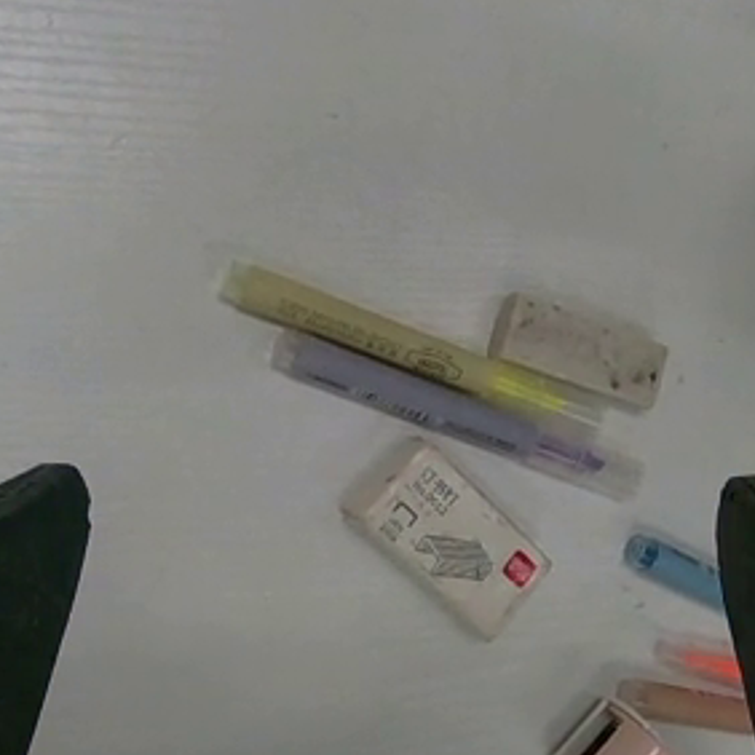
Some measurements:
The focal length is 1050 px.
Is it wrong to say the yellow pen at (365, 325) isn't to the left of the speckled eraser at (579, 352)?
Yes

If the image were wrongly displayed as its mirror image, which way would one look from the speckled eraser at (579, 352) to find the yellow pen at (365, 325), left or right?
Right

